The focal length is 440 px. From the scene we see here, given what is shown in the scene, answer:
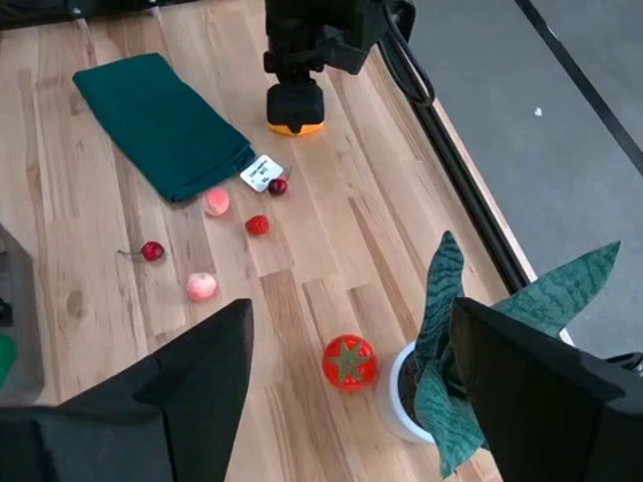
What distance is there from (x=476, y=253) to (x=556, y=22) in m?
2.229

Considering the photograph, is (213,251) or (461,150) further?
(461,150)

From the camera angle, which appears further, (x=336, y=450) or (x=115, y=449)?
(x=336, y=450)

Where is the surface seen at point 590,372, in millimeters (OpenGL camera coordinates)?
(41, -20, -67)

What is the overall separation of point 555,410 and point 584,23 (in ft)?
9.002

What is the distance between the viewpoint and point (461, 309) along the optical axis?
9.9cm

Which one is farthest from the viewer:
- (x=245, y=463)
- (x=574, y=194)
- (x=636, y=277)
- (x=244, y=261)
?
(x=574, y=194)

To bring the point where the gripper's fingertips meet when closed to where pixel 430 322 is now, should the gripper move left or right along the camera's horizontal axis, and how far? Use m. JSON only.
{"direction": "right", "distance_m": 0.073}

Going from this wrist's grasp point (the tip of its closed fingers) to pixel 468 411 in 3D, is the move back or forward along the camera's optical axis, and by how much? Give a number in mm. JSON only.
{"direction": "forward", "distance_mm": 185}

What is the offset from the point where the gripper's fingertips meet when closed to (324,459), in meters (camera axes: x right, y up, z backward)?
(-0.006, -0.196, -0.315)

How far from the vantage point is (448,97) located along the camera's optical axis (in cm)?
189.1

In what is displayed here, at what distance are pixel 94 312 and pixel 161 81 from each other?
325mm

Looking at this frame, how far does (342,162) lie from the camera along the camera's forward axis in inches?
22.71

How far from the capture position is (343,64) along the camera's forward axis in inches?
19.91

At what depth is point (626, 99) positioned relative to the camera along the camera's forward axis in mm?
1993

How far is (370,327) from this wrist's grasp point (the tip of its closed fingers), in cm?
38.7

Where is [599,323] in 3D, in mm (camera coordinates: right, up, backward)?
(972, -288, -1517)

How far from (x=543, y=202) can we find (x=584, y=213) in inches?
6.65

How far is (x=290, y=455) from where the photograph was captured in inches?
16.65

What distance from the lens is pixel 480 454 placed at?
1.444 ft

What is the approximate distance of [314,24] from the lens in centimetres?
45.5

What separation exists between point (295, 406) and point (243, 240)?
7.73 inches

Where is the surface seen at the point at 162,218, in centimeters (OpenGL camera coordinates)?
(-19.0, 2.7, -51.7)

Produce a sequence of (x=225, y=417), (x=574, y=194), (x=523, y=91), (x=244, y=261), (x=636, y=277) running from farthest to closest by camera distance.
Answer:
(x=523, y=91)
(x=574, y=194)
(x=636, y=277)
(x=244, y=261)
(x=225, y=417)

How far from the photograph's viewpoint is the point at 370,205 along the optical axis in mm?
552

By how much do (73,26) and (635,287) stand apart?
186.4cm
